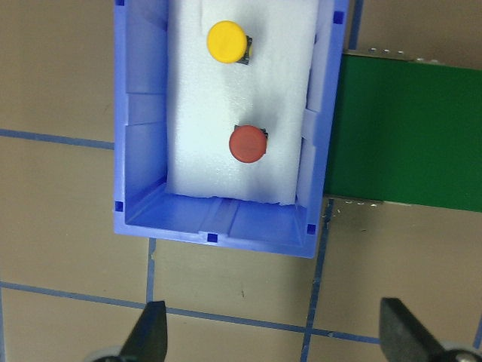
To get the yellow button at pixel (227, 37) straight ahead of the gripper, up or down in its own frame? up
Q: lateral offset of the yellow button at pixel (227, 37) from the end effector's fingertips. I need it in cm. 2.9 centimeters left
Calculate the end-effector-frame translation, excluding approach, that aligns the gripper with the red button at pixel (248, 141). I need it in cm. 0.8 centimeters left; 7.6 centimeters up
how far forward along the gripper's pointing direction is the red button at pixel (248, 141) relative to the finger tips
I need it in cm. roughly 19.4 centimeters
